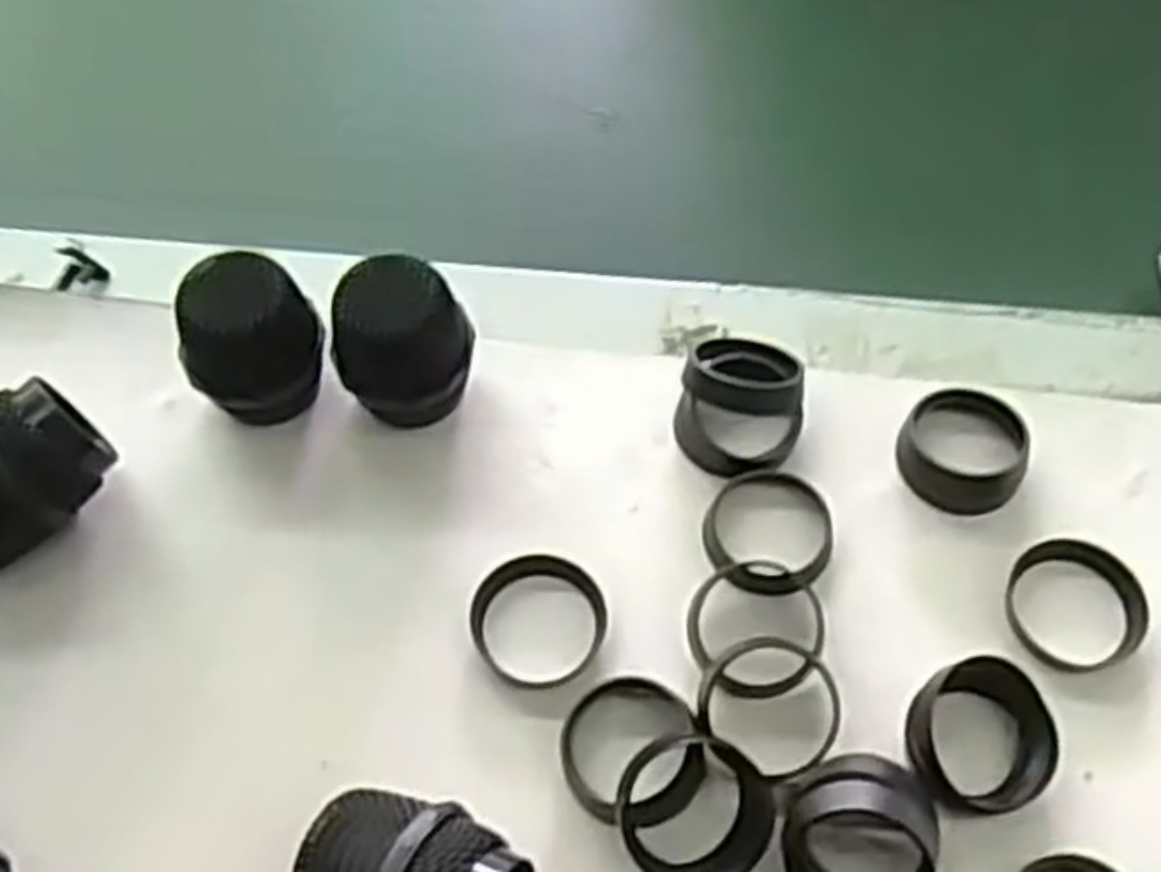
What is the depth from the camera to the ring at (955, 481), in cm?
43.0
